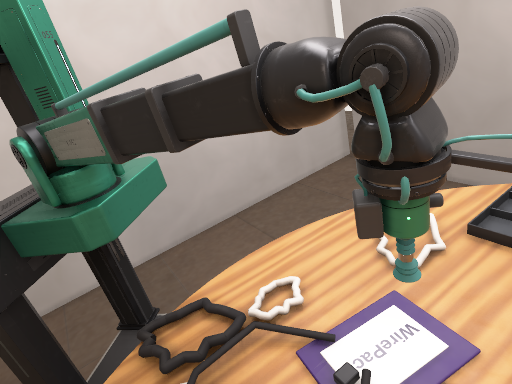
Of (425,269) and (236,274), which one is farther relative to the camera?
(236,274)

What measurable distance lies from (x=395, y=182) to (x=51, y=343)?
3.148 ft

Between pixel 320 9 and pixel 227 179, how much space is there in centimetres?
143.0

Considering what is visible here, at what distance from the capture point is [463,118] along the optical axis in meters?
1.886

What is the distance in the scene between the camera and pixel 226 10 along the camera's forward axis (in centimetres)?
200.9

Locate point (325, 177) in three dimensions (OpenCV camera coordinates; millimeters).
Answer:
(559, -117, 2608)

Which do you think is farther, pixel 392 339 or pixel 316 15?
pixel 316 15

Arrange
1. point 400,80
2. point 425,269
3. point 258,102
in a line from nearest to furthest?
point 400,80
point 258,102
point 425,269

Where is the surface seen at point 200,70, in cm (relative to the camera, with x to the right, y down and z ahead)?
(-34.4, -75.4, 201.0)

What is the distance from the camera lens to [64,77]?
839 millimetres

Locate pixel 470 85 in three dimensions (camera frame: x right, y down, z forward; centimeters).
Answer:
(118.1, -58.6, 178.4)

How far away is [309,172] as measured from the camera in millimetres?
2715

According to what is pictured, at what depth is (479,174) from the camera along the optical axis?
6.380 feet

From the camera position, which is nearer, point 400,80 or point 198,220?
point 400,80

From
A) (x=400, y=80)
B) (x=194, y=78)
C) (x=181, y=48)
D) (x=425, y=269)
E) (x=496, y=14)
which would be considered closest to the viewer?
(x=400, y=80)

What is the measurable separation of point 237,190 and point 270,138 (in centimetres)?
46.1

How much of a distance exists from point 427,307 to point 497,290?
0.327ft

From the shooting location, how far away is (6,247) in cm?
72.2

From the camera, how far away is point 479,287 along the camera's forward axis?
0.463 meters

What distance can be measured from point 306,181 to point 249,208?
0.538m

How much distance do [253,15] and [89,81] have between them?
1.110 metres

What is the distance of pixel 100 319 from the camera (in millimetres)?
1705

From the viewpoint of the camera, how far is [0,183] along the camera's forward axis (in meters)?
1.601
